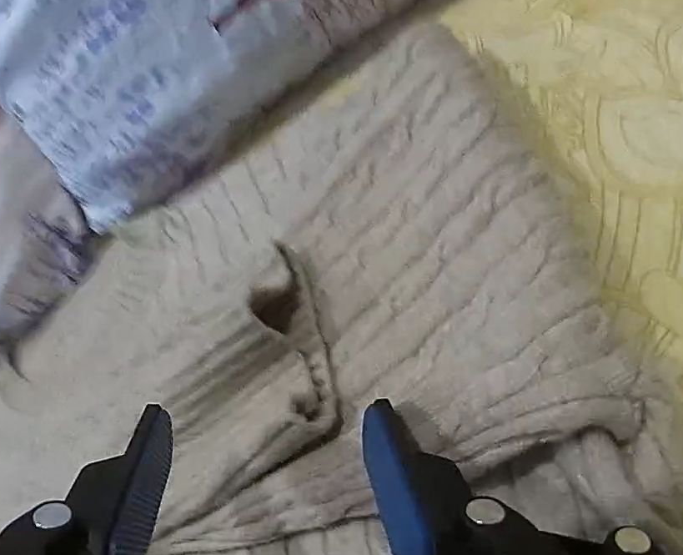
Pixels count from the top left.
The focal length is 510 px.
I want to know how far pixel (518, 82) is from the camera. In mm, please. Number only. 161
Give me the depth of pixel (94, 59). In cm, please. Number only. 20.4
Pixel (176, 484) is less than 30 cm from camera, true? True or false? True.
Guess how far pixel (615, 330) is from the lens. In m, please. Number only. 0.093
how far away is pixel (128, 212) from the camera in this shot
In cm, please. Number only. 26.1
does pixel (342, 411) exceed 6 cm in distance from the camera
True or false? True.
